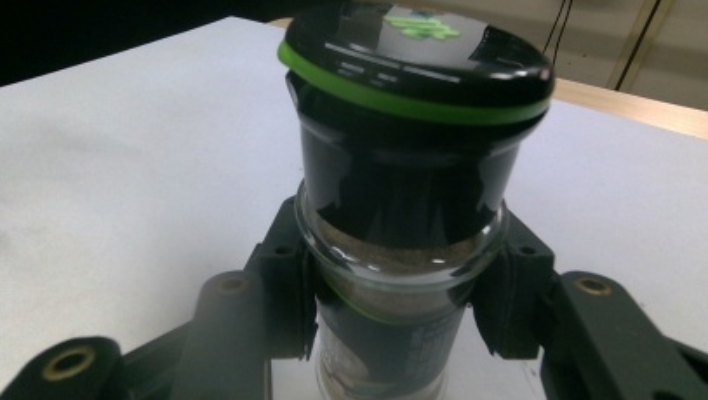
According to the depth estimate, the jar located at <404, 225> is 0.057 m from the camera.
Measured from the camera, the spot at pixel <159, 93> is 0.342 m away.
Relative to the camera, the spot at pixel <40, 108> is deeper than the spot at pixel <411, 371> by 0.242 m.
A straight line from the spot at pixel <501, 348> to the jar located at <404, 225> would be 0.039 m long.
